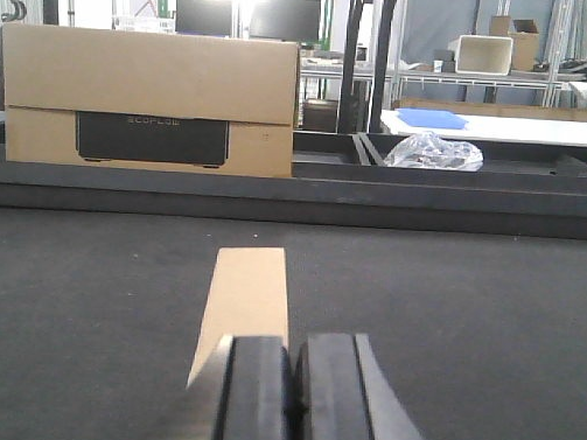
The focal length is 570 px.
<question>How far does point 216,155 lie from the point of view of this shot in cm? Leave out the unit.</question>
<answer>95.7</answer>
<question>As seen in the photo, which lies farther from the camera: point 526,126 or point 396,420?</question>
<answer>point 526,126</answer>
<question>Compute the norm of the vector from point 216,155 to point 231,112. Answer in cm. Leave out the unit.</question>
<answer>7.6</answer>
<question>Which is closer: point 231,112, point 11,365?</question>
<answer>point 11,365</answer>
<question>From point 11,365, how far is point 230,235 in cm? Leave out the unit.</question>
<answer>40.6</answer>
